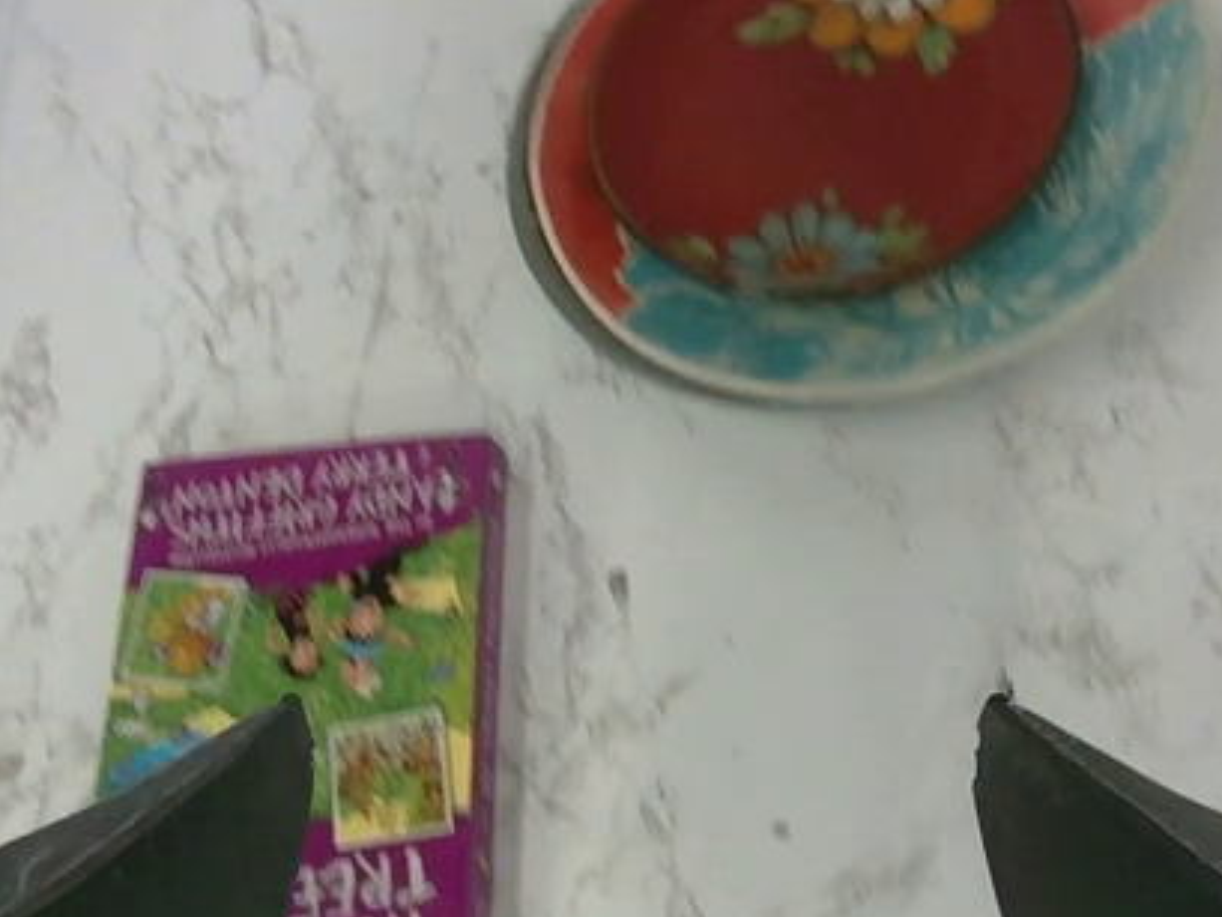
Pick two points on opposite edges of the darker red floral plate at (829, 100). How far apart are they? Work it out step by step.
Physical size: about 16.0 cm
Edge pixels: (590, 95), (1074, 95)
Apparent size = 1074 - 590 = 484 px
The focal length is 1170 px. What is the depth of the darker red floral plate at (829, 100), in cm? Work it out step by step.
Distance = focal length * physical size / apparent size = 1170 * 16.0 / 484 = 38.7 cm
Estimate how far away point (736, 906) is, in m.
0.355
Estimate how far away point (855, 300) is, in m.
0.360
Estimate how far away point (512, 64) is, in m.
0.472
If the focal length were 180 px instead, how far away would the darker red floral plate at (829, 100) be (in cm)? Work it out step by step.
Distance = focal length * physical size / apparent size = 180 * 16.0 / 484 = 6.0 cm
